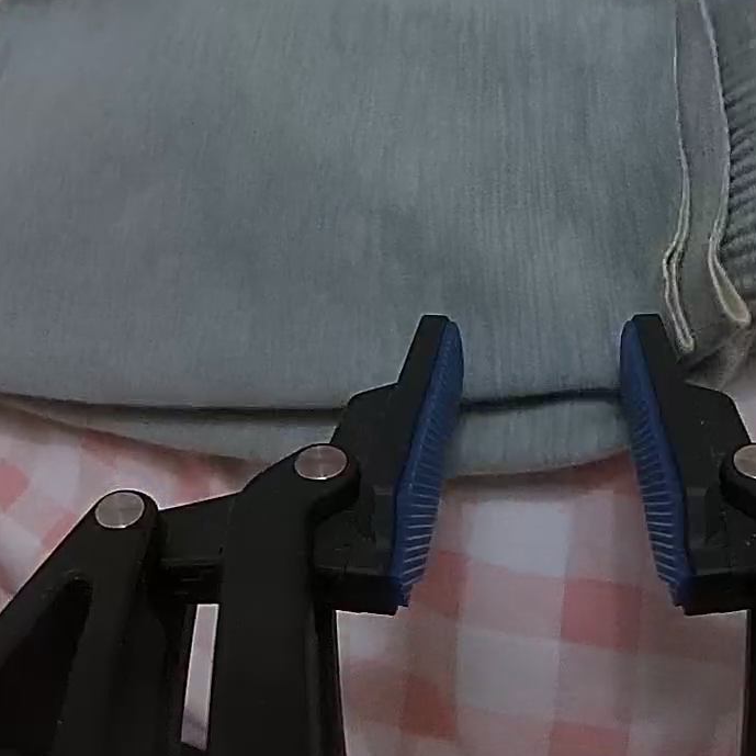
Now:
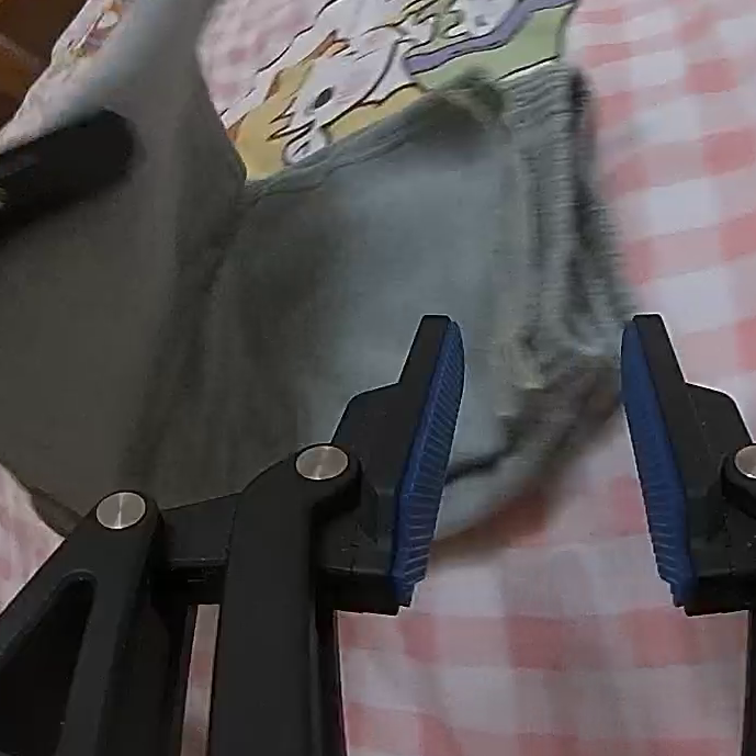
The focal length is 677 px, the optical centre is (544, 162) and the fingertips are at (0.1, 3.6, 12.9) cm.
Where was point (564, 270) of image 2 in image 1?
out of view
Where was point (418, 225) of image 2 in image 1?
[537, 44]
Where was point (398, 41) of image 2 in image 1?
out of view
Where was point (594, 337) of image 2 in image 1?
out of view
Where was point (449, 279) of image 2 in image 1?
[583, 127]
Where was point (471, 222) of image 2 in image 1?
[617, 61]
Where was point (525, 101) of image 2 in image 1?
out of view
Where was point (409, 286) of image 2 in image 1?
[521, 121]
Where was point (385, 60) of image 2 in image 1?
out of view
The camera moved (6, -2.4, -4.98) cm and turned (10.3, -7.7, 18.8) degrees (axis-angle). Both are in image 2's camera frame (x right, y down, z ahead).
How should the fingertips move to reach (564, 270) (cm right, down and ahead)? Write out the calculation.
Match in image 1: out of view, so can't triangulate
Estimated depth ~ 18.3 cm
Right of the camera = (x - centre x) * depth / focal length = (564 - 544) * 18.3 / 677 = 0.5 cm
Down from the camera = (y - centre y) * depth / focal length = (270 - 162) * 18.3 / 677 = 2.9 cm
Offset = (right, down, depth) - fingertips = (0.5, 2.9, 18.3) - (0.1, 3.6, 12.9) = (0.4, -0.7, 5.4) cm
Is that point where the fingertips would close? no
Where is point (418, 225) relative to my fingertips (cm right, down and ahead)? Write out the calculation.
Match in image 1: (537, 44)
Lens distortion: small
With the camera's turn undone = (537, 44) rotated by (-10.3, 7.7, -18.8) degrees = (609, 158)
Shift in x = 609 - 418 = 191 px
Pixels from centre = 609 - 544 = 65 px
Depth = (focal length * move right - pixels from centre * move ahead) / shift = (677 * 6 - 65 * (-4.98)) / 191 = (4062 - (-323.7)) / 191 = 4385.7 / 191 = 23.0 cm
Right of the camera = (x - centre x) * depth / focal length = (418 - 544) * 23.0 / 677 = -4.3 cm
Down from the camera = (y - centre y) * depth / focal length = (225 - 162) * 23.0 / 677 = 2.1 cm
Offset = (right, down, depth) - fingertips = (-4.3, 2.1, 23.0) - (0.1, 3.6, 12.9) = (-4.4, -1.5, 10.1) cm
Is that point where the fingertips would close? no
